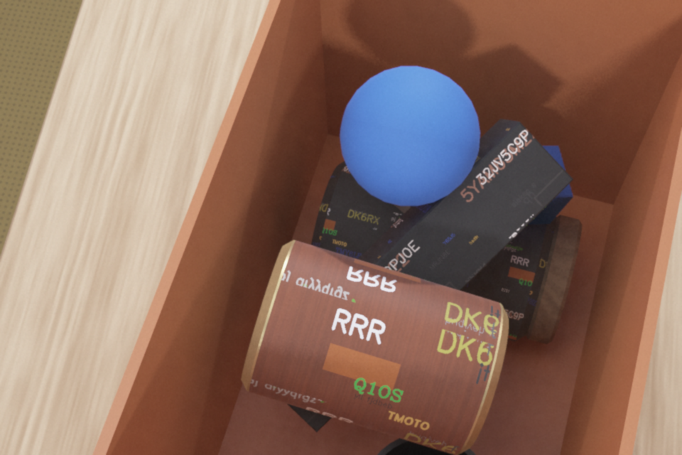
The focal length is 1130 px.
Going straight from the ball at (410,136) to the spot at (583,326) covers 9.2in.
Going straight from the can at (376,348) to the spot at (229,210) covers 3.9in.
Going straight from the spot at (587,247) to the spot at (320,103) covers 7.5in.
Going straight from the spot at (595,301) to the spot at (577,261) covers 1.5in.
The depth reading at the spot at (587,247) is 27.9in.
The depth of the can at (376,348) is 19.5in.
